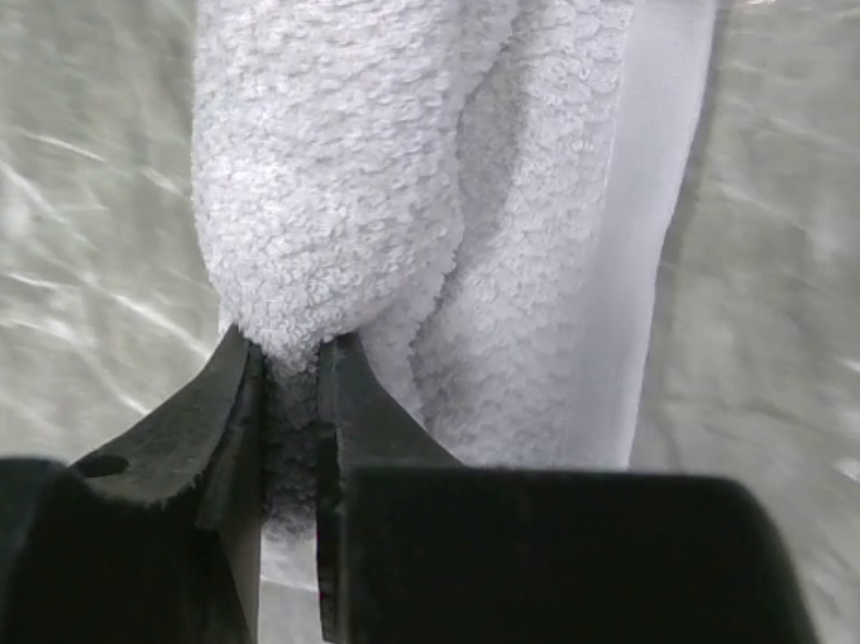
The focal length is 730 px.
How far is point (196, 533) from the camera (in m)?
0.066
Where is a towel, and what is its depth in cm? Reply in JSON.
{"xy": [450, 73], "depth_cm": 11.6}
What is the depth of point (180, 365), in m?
0.195
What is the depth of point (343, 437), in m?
0.085
